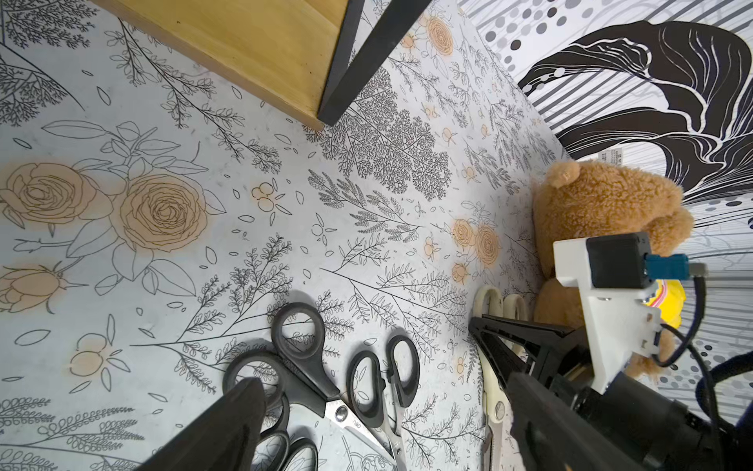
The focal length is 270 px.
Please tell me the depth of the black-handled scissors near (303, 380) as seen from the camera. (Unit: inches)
6.7
